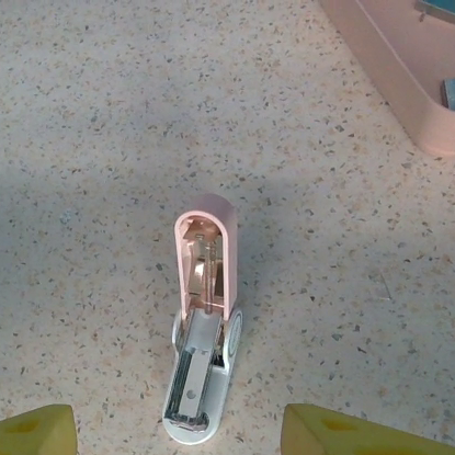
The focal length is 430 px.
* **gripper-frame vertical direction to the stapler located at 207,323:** Down
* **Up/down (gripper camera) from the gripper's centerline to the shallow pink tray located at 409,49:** Up
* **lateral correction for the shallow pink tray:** Right
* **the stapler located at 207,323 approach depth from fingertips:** 10 centimeters
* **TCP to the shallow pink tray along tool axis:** 20 centimeters
